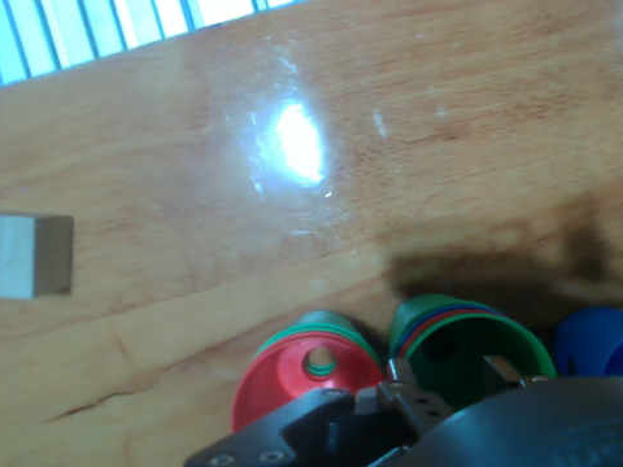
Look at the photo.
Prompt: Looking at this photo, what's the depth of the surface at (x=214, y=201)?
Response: 0.398 meters

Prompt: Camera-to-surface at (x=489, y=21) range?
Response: 0.383 meters

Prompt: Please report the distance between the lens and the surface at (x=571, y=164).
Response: 0.387 meters

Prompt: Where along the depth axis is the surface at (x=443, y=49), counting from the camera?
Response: 0.386 meters

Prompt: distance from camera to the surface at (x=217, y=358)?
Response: 0.404 meters

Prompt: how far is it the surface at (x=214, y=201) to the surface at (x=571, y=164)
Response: 0.241 meters

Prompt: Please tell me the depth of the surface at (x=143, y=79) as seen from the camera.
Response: 0.395 meters

